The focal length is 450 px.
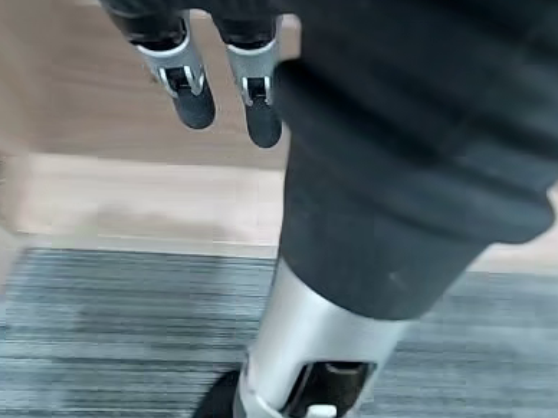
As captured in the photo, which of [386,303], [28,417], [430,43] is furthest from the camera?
[28,417]

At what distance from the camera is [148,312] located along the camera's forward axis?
0.596 m

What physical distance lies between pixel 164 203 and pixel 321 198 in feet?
1.793

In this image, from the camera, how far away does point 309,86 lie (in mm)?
63

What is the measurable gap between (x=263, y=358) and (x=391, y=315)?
0.144ft

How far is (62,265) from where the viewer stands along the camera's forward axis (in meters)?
0.612

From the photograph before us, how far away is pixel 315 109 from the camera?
61mm

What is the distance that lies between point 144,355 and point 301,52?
0.579 meters

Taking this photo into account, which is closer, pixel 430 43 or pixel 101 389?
pixel 430 43

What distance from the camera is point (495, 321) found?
61.5cm

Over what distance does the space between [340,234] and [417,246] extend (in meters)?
0.011

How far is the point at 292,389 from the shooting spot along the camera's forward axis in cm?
10.7

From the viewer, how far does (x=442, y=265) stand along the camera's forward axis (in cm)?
6.7

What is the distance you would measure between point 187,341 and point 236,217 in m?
0.176

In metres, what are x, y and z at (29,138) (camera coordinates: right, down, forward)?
(-0.293, -0.082, 0.552)

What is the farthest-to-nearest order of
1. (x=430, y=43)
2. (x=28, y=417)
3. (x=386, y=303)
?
(x=28, y=417) > (x=386, y=303) > (x=430, y=43)

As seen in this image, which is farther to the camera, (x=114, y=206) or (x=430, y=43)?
(x=114, y=206)

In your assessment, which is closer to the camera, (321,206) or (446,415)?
(321,206)

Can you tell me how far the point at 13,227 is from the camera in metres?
0.541

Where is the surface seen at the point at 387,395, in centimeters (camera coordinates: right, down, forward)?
(14.3, 24.6, 57.2)

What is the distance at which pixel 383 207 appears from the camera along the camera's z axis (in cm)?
6.2

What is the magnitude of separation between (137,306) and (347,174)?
0.588m

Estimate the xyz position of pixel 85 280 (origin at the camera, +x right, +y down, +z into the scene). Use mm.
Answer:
(-258, 97, 606)
